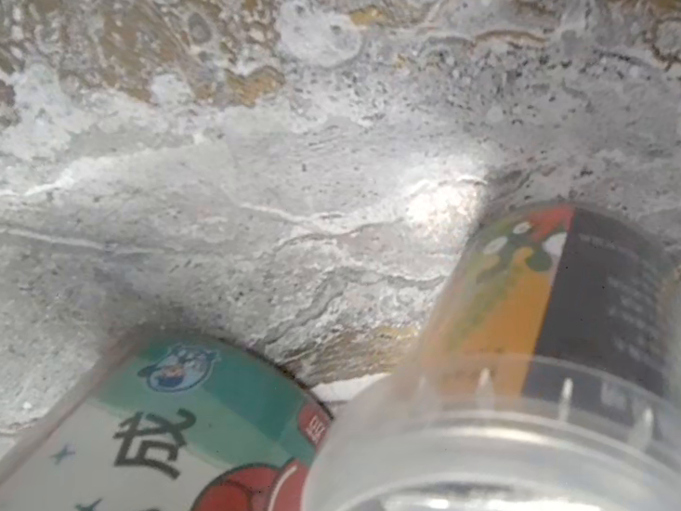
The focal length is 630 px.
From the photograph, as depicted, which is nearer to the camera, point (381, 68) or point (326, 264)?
point (381, 68)

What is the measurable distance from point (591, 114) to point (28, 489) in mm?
141

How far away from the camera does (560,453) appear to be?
0.07 m

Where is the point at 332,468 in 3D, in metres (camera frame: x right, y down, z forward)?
(0.000, 0.028, 0.095)

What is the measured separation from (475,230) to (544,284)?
0.04 metres

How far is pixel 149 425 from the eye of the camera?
172mm

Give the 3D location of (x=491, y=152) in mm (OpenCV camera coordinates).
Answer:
(31, -20, 126)

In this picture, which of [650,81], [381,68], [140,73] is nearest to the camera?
[650,81]

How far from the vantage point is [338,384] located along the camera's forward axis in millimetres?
185

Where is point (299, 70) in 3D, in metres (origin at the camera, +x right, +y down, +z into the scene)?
(-0.007, -0.036, 0.135)

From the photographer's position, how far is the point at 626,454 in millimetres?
72

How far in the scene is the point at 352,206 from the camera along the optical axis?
14.8 cm

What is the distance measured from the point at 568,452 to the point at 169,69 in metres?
0.12

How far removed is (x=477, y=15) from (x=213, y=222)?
8.5 centimetres

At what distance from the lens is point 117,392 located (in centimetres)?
18.3

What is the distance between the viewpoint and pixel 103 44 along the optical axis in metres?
0.15

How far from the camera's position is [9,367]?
0.782 feet

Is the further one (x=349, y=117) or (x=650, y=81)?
(x=349, y=117)

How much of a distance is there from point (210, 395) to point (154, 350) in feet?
0.08

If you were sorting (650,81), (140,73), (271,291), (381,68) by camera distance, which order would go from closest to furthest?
(650,81) < (381,68) < (140,73) < (271,291)

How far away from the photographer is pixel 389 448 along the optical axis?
3.42 inches
